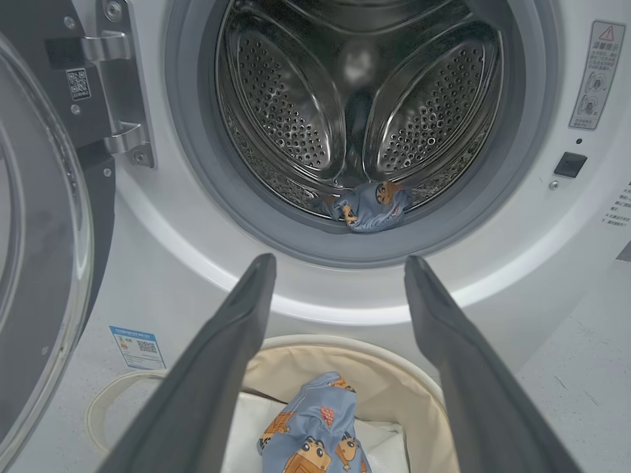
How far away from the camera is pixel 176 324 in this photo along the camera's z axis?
45.0 cm

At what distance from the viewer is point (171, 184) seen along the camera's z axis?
1.116 ft

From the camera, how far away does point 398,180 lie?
0.395 m

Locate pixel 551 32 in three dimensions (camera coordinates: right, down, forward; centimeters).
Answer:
(17.2, -15.1, 20.8)

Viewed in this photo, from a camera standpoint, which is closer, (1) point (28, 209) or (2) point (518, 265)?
(1) point (28, 209)

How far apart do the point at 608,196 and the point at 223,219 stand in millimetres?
380

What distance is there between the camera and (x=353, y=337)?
0.416 metres

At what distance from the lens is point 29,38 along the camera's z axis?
19.4 centimetres

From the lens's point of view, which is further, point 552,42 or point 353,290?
point 353,290

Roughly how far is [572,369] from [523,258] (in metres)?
0.532

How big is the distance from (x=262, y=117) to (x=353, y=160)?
117 millimetres

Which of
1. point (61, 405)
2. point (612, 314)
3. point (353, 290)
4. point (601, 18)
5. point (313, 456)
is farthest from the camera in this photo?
point (612, 314)

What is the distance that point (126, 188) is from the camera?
0.342m

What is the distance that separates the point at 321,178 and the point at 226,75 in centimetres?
15.3

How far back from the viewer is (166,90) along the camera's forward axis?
0.283m

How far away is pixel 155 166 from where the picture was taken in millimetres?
328

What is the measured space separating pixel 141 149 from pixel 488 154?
1.091ft

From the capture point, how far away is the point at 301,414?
14.29 inches

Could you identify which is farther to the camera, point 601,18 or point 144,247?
point 144,247

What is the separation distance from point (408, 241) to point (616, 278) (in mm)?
1024

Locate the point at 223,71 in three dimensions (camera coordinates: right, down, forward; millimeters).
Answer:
(-89, -160, 316)

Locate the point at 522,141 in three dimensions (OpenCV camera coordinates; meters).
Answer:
(0.181, -0.083, 0.258)

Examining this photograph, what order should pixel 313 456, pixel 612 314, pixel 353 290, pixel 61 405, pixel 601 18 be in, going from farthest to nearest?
1. pixel 612 314
2. pixel 61 405
3. pixel 353 290
4. pixel 313 456
5. pixel 601 18
